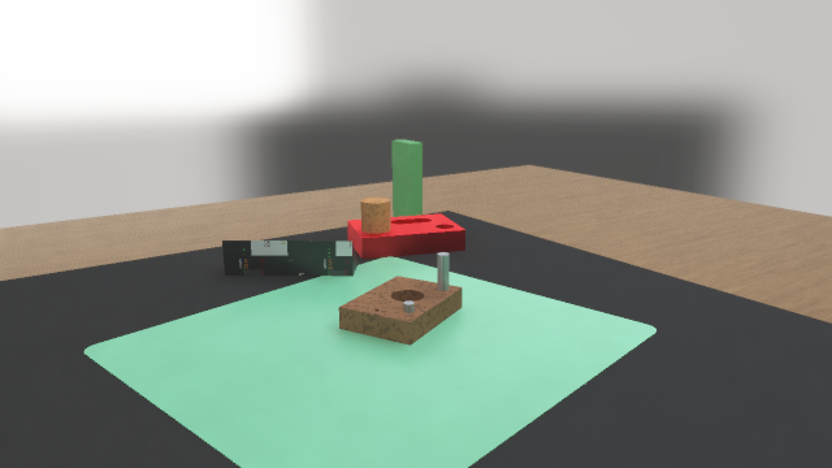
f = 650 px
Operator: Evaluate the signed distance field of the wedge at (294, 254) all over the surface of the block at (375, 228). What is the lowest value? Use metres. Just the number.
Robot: 0.017
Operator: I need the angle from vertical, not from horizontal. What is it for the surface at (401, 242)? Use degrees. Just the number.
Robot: 1
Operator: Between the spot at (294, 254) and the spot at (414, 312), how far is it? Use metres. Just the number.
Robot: 0.210
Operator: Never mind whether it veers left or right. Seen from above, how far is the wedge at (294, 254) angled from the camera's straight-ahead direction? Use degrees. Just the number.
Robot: 88
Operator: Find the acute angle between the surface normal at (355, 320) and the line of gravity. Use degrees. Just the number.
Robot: 90
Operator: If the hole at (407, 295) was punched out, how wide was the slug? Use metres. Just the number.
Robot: 0.031
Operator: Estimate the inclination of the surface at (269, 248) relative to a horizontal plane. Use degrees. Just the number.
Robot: 90
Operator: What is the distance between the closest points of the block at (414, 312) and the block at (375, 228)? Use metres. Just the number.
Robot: 0.134
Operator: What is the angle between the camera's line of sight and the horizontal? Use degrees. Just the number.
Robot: 15
